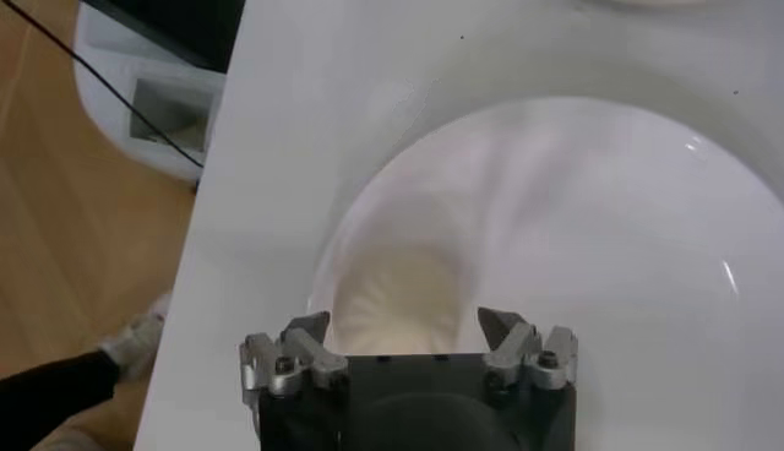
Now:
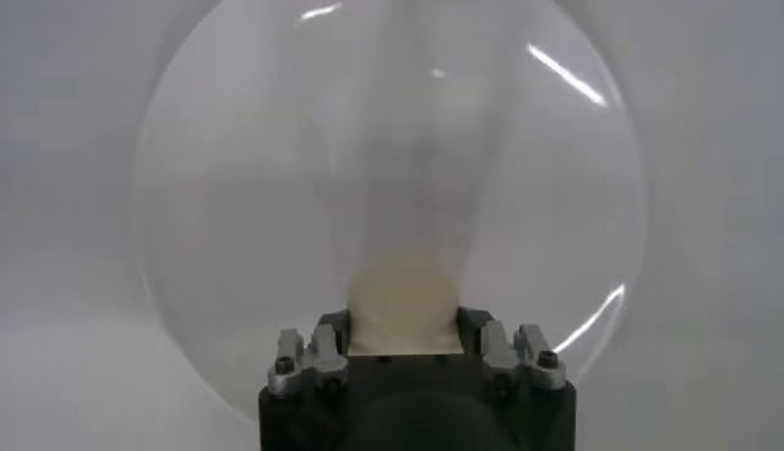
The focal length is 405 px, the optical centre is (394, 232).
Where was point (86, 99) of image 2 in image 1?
[286, 180]
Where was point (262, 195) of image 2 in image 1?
[423, 311]
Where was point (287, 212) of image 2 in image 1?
[441, 333]
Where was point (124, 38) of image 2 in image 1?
[332, 132]
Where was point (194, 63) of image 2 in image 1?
[397, 178]
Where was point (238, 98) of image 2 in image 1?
[425, 215]
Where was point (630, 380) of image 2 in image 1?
out of view
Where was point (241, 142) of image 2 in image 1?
[417, 257]
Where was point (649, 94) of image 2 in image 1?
out of view
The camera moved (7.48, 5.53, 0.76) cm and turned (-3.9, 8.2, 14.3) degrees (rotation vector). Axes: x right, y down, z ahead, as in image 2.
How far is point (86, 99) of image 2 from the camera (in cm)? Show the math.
In image 1: (286, 180)
Lens distortion: small
Corrected for the turn = (286, 180) rotated by (3.9, -8.2, -14.3) degrees = (206, 186)
Disparity in x = 206 - 86 = 120 px
Pixels from centre = 206 - 394 = -188 px
Depth = (focal length * move right - pixels from centre * move ahead) / disparity = (405 * 7.48 - (-188) * 0.76) / 120 = (3029.4 - (-142.88)) / 120 = 3172.28 / 120 = 26.4 cm
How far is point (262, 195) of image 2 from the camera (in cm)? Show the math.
In image 1: (423, 311)
Lens distortion: small
Corrected for the turn = (423, 311) rotated by (3.9, -8.2, -14.3) degrees = (381, 280)
Disparity in x = 381 - 262 = 119 px
Pixels from centre = 381 - 394 = -13 px
Depth = (focal length * move right - pixels from centre * move ahead) / disparity = (405 * 7.48 - (-13) * 0.76) / 119 = (3029.4 - (-9.88)) / 119 = 3039.28 / 119 = 25.5 cm
